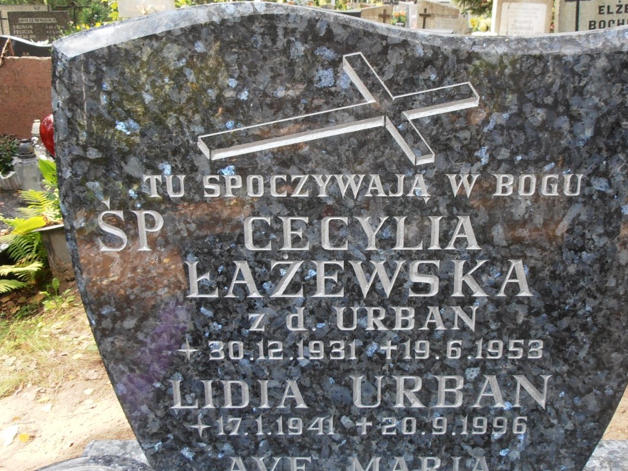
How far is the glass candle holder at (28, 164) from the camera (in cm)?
289.7
